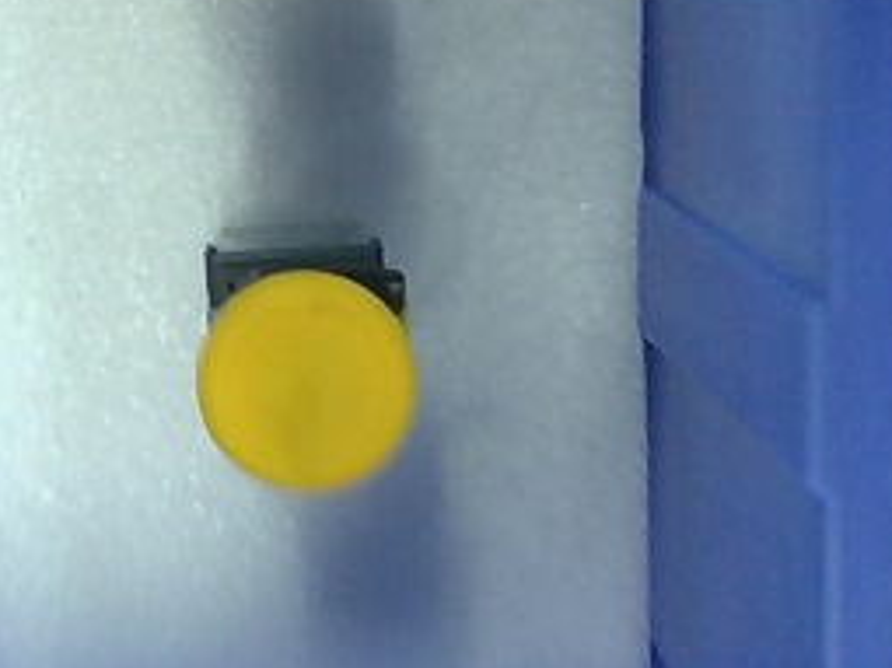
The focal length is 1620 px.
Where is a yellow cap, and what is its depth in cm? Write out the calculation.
Position in the image: (306, 358)
Endpoints: (307, 271), (307, 487)
Span in pixels = 487 − 271 = 216 px
Real span ≈ 3.8 cm
Depth = focal length × real span ÷ span in pixels = 1620 × 3.8 ÷ 216 = 28.5 cm
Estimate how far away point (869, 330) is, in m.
0.246
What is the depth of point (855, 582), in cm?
25.5
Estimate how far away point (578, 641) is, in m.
0.366
